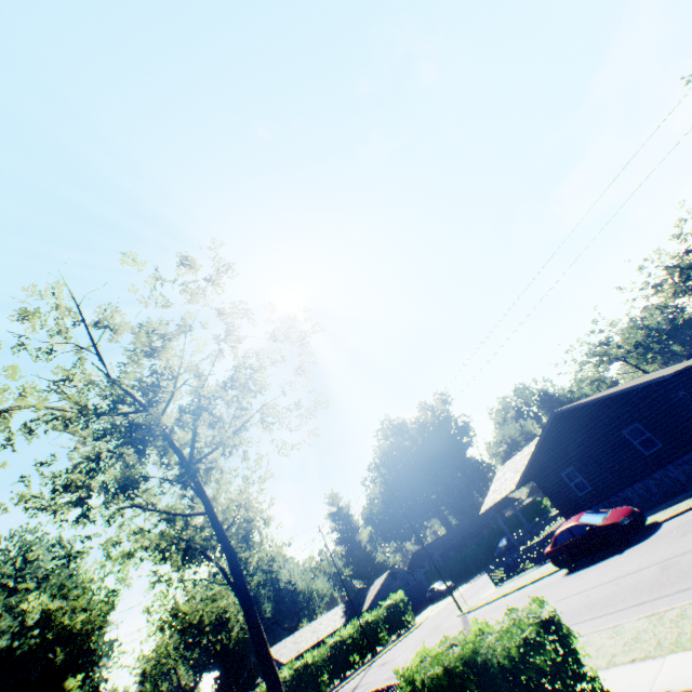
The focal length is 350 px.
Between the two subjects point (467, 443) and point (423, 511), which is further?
point (467, 443)

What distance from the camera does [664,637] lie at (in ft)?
22.9

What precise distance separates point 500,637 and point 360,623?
3216cm

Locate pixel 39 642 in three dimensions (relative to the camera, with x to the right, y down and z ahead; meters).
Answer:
(-35.71, 34.58, 40.31)

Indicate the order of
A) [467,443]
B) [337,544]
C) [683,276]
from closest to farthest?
[683,276], [337,544], [467,443]

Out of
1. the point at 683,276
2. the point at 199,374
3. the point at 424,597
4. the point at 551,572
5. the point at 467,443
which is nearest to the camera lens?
the point at 199,374

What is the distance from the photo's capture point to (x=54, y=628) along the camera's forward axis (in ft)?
142

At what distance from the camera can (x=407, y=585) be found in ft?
158

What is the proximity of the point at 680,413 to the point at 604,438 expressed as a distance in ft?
13.3

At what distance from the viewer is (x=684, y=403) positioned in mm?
19438

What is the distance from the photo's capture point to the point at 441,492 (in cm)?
7331

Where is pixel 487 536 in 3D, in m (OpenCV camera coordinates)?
(19.10, 25.84, 46.84)

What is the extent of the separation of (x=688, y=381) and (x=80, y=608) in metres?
76.4

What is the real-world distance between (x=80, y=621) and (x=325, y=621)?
34.3 meters

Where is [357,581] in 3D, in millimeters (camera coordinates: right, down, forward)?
(2151, 44562, 65562)

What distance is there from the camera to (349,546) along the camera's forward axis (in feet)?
214

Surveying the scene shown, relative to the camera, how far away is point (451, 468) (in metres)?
65.4

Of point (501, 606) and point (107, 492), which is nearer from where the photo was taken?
point (107, 492)

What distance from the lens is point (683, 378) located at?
22.8m

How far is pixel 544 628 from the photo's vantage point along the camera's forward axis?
6.46 metres

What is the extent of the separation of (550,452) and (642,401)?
660 cm

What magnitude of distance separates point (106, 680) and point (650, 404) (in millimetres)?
81760

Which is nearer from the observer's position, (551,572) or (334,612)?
(551,572)
